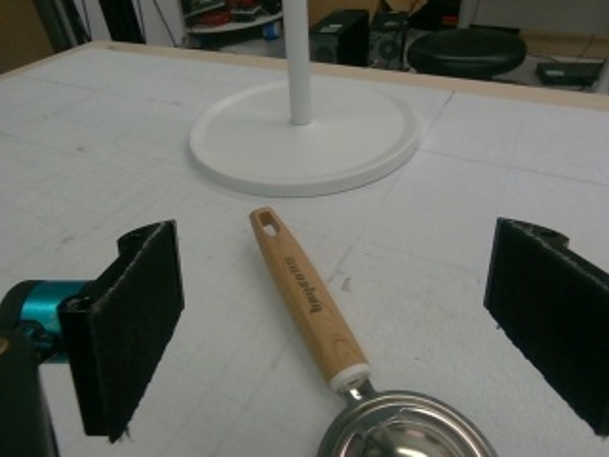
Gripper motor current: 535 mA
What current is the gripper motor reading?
The gripper motor current reads 535 mA.
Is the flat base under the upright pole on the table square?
No, the base under the pole is round.
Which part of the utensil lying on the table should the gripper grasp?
Its handle, around the middle.
Camera distance of the thin pole at pixel (299,69) (mm)?
338 millimeters.
Give the range difference of the point at (39,65) relative to the round steel bowl at pixel (408,429). Report lengths in mm.
473 millimeters.
What's the distance from my viewpoint to the white gridded worktop at pixel (31,172) (mm)?
363 millimeters.
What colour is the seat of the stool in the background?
Black.
